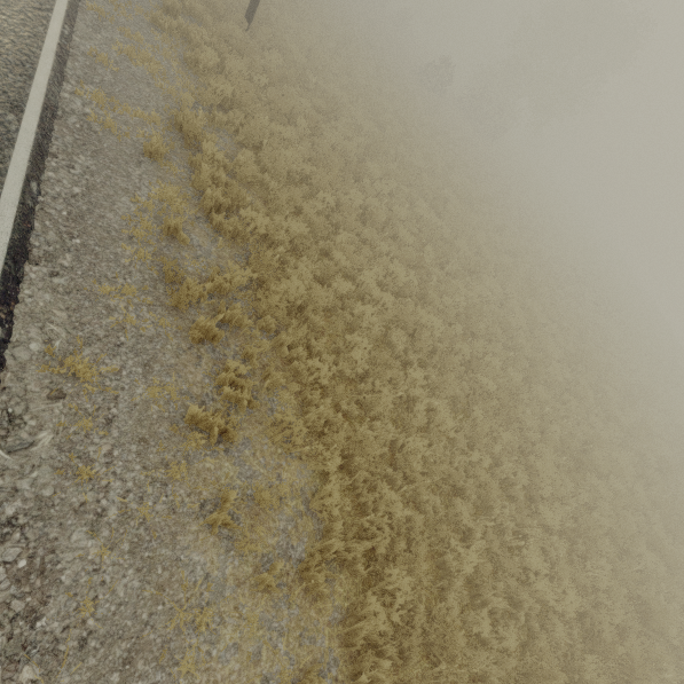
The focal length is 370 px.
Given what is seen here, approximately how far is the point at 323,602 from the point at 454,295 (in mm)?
8906

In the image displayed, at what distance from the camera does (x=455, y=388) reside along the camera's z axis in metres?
8.24

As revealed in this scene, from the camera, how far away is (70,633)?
3.09 m

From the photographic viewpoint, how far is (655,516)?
10957 mm

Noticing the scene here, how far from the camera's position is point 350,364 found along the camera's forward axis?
6.89 meters

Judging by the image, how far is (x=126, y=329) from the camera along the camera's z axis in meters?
4.84

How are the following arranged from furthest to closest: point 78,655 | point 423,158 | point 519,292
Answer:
point 423,158 > point 519,292 > point 78,655

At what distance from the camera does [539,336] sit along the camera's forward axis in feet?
46.2

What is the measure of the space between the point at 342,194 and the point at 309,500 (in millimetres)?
8295

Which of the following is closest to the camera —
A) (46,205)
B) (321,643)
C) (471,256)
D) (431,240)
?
(321,643)

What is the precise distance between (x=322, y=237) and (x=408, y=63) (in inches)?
1260

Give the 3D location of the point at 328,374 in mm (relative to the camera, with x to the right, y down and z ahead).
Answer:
(-227, 537, 6140)

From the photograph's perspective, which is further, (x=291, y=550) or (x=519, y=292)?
(x=519, y=292)

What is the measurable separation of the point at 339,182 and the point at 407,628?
10609 millimetres

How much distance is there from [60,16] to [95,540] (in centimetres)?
986

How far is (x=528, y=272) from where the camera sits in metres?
17.6

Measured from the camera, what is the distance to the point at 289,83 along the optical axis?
12.9 meters

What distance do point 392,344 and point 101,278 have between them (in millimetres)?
5562

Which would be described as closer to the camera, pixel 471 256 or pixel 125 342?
pixel 125 342

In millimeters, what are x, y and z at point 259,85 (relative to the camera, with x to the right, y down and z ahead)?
(-2545, -7935, 11437)

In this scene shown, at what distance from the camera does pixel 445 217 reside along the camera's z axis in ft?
48.3

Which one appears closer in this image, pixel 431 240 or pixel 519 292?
pixel 431 240

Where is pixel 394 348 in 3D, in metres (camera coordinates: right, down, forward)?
(1.19, 0.15, 8.22)
